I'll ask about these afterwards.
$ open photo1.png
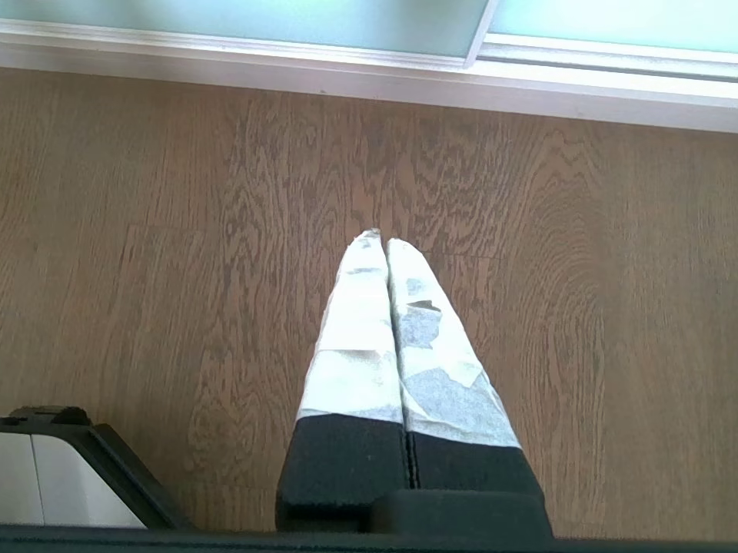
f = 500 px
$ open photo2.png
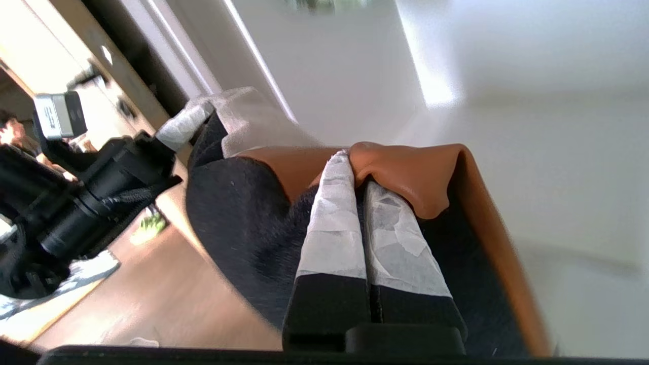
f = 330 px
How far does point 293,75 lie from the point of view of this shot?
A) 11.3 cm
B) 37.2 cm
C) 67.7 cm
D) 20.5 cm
C
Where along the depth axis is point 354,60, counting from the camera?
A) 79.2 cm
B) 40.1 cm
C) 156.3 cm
A
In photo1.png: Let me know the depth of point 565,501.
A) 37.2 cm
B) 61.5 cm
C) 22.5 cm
B
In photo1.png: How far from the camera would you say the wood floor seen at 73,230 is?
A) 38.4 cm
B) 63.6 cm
B
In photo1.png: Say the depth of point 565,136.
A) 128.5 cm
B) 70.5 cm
B
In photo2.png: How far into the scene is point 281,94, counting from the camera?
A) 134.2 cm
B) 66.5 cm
B
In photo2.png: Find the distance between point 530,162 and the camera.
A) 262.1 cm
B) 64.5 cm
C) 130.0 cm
B
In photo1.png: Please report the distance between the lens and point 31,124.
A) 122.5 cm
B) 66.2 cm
B
